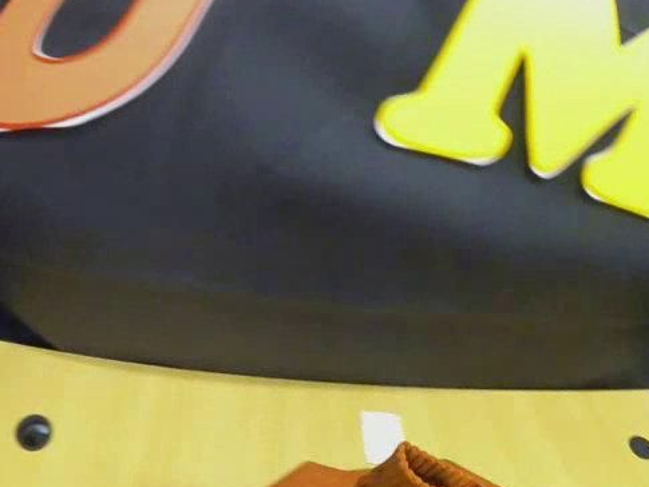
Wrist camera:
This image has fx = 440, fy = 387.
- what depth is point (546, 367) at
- From the lens, point (546, 367) is about 50.8 cm away.
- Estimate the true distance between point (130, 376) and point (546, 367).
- Between point (130, 376) and point (546, 367), the distance is 58.1 cm.
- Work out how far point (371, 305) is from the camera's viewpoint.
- Point (371, 305) has a depth from the camera of 47.0 cm.
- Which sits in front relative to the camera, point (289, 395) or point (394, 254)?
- Of point (289, 395) and point (394, 254), the camera is closer to point (394, 254).
